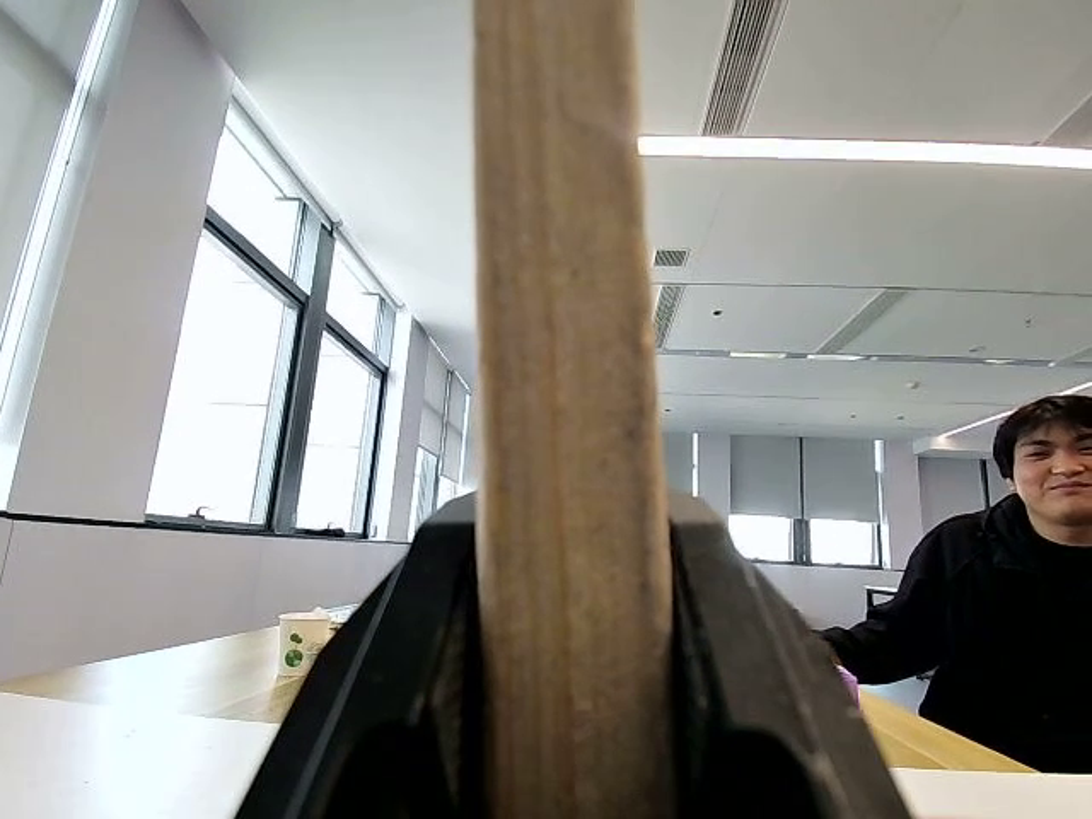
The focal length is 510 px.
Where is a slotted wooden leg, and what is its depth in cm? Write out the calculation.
Pixel: (574, 562)
Opposite edges: (479, 410), (655, 408)
Size in pixels = √((655 − 479)² + (410 − 408)²) = 176 px
True size ≈ 2.2 cm
Depth = focal length × true size ÷ size in pixels = 510 × 2.2 ÷ 176 = 6.4 cm
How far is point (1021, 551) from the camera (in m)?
0.87
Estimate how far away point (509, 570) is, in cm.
6.1
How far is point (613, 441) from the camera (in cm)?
6.2
